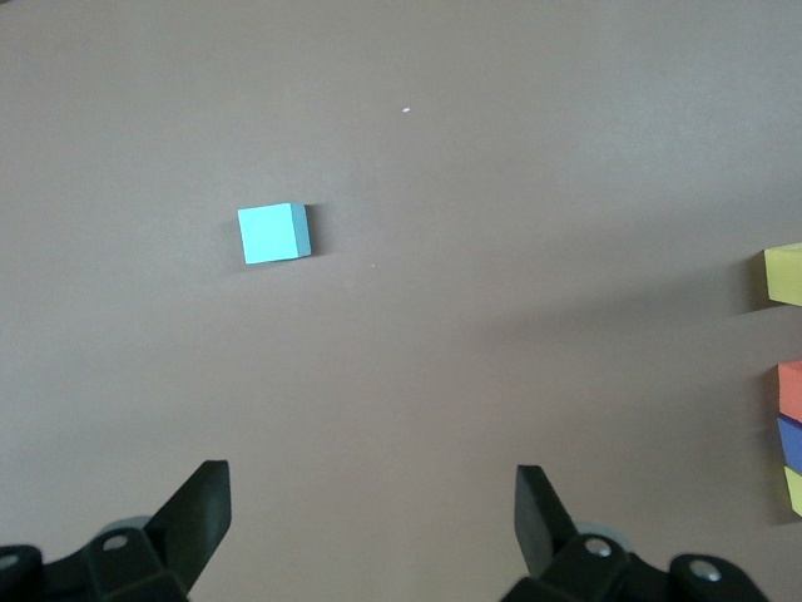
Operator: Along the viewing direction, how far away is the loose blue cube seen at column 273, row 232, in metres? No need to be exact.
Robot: 0.52
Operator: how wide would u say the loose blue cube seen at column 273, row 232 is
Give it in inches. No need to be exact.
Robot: 3
